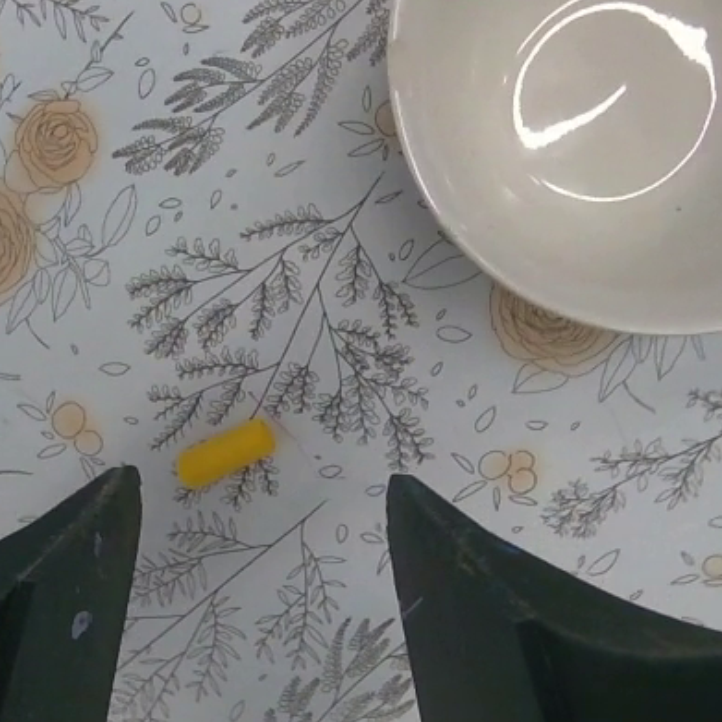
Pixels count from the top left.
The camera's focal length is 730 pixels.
Sorting the image centre and the cream bowl seen at x=637, y=126 by x ascending, which comes first, the centre or the object?
Answer:
the centre
When the yellow cap seen at x=248, y=444 is dragged toward the photo's centre, which side of it trails, right or left?
Answer:
left
